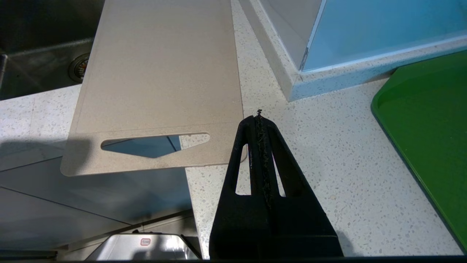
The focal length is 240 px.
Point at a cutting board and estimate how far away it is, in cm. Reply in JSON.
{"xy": [164, 69], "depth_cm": 39.9}
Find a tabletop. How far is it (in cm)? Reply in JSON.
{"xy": [327, 153], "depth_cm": 32.6}
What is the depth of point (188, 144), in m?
0.339
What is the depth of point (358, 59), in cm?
33.9
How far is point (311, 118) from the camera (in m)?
0.352
